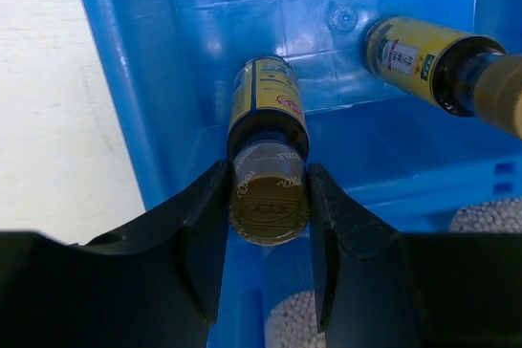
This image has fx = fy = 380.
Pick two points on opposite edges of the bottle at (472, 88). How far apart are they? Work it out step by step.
True size ≈ 3.5 cm
Endpoints: (463, 116), (490, 38)
Size in pixels = √((490 - 463)² + (116 - 38)²) = 83 px
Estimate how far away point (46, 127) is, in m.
0.264
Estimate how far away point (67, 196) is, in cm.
28.3
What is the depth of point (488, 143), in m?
0.196
